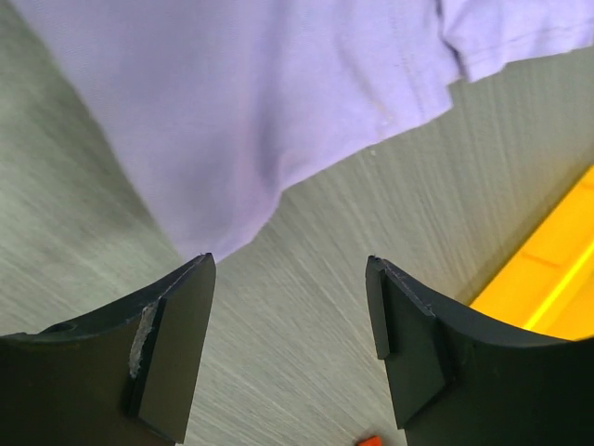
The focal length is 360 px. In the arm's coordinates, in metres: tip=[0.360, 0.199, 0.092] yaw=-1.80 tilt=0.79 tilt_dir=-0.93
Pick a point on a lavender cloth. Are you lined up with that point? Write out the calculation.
Lavender cloth: pixel (221, 101)
Going straight down, the gripper lands at: (228, 224)
Error right in the picture ≈ -0.002 m
Error up in the picture ≈ 0.065 m
Picture right, in the arm's axes = (cos(yaw), sin(yaw)) = (cos(-1.80), sin(-1.80)) = (-0.227, -0.974)
Picture up, in the arm's axes = (-sin(yaw), cos(yaw)) = (0.974, -0.227)
Move = error right * picture right + error up * picture up = -0.002 * (-0.227, -0.974) + 0.065 * (0.974, -0.227) = (0.064, -0.013) m
New position = tip + move = (0.360, 0.199) + (0.064, -0.013) = (0.424, 0.186) m
Distance to move = sqrt(0.064^2 + (-0.013)^2) = 0.065 m
Lined up (within 0.02 m)? 0.065 >= 0.02, so no
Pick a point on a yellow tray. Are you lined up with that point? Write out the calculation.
Yellow tray: pixel (541, 293)
Going straight down, the gripper lands at: (228, 224)
Error right in the picture ≈ 0.300 m
Error up in the picture ≈ -0.108 m
Picture right, in the arm's axes = (cos(yaw), sin(yaw)) = (cos(-1.80), sin(-1.80)) = (-0.227, -0.974)
Picture up, in the arm's axes = (-sin(yaw), cos(yaw)) = (0.974, -0.227)
Move = error right * picture right + error up * picture up = 0.300 * (-0.227, -0.974) + (-0.108) * (0.974, -0.227) = (-0.173, -0.268) m
New position = tip + move = (0.360, 0.199) + (-0.173, -0.268) = (0.187, -0.069) m
Distance to move = sqrt((-0.173)^2 + (-0.268)^2) = 0.319 m
Lined up (within 0.02 m)? 0.319 >= 0.02, so no
